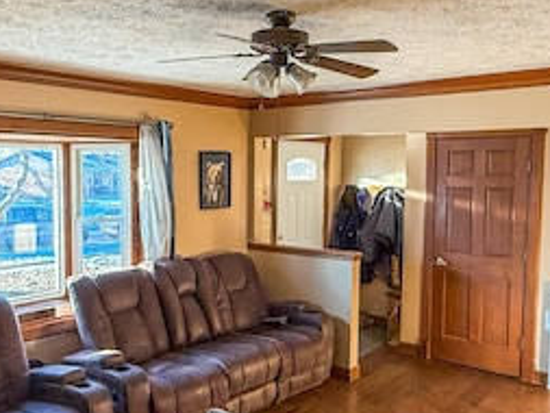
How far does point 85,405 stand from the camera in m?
2.89

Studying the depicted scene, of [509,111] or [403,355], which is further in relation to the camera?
[403,355]

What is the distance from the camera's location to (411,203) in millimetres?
5452

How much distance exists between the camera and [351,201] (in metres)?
6.50

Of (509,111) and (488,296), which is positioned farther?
(488,296)

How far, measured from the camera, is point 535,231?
4804 mm

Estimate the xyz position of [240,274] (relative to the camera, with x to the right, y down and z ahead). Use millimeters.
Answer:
(-304, 550, 4739)

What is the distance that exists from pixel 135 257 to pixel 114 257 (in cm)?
18

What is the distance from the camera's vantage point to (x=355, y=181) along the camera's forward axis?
21.8ft

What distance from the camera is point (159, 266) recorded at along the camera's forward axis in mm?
4241

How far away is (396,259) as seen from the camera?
6097 millimetres

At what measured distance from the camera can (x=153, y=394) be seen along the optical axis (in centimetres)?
330

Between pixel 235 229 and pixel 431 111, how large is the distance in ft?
6.27

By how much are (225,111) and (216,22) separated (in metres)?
2.62

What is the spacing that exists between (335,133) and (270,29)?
2629 millimetres

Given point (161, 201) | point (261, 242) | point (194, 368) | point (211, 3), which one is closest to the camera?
point (211, 3)

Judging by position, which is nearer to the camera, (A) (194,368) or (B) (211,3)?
(B) (211,3)

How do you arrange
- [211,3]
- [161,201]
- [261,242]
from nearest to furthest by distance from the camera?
1. [211,3]
2. [161,201]
3. [261,242]

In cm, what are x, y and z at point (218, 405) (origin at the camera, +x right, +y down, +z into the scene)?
(-36, 122, 359)

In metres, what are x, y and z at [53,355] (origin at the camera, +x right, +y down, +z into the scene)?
(-1.48, 0.99, 3.75)

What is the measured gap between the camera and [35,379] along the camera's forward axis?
121 inches

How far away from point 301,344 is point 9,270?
2.10m

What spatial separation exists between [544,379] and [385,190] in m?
2.23
